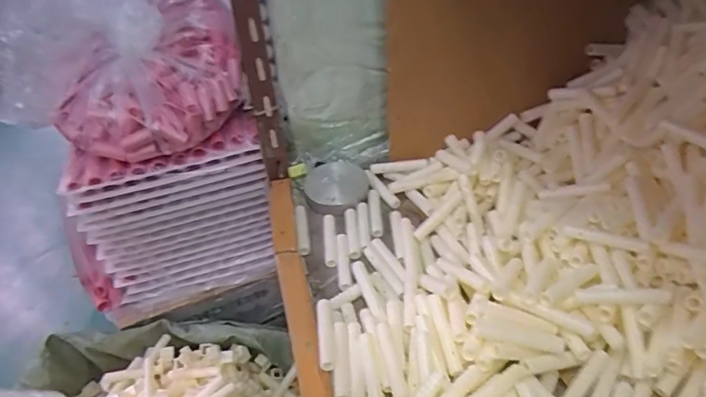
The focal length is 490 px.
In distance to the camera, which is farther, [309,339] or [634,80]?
[634,80]

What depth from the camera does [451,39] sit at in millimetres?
647

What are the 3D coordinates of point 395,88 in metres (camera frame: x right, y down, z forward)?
(0.056, -0.146, 0.657)

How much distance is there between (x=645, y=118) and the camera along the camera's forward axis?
1.900 feet

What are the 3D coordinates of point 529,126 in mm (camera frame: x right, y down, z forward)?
(237, -97, 662)

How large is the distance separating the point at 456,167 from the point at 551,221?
150 millimetres

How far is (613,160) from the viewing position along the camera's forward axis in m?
0.558

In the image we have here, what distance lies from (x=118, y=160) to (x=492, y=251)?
0.519m

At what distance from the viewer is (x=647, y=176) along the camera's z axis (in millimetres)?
536

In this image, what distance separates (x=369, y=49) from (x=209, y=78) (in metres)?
0.230

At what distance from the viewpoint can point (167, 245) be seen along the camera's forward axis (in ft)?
2.599

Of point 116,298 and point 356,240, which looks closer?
point 356,240

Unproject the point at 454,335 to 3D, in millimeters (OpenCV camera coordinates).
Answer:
(96, 130, 469)

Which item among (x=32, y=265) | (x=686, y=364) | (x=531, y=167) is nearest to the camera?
(x=686, y=364)

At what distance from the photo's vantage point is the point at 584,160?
2.022 feet

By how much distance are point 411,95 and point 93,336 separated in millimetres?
603

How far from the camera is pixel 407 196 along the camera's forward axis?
67.1 cm

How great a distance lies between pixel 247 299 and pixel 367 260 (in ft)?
1.306

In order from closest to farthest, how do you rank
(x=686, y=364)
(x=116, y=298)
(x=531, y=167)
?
(x=686, y=364) < (x=531, y=167) < (x=116, y=298)

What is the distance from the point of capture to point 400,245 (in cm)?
59.4

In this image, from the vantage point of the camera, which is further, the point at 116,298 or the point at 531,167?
the point at 116,298

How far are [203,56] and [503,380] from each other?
0.588 meters

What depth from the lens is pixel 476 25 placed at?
25.50 inches
